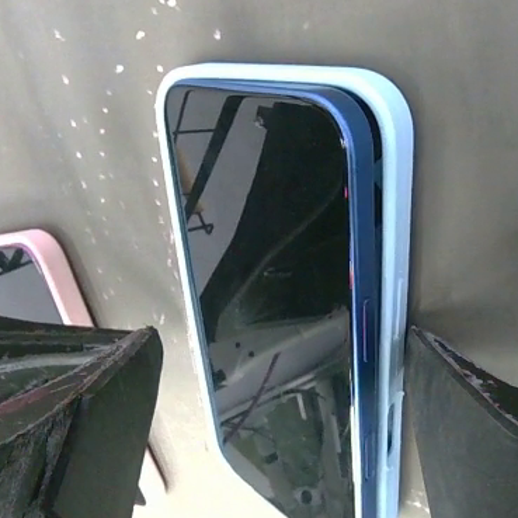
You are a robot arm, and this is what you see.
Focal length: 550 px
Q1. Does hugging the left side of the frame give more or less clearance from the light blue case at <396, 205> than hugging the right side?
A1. more

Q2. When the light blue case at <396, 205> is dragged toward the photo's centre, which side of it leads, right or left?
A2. left

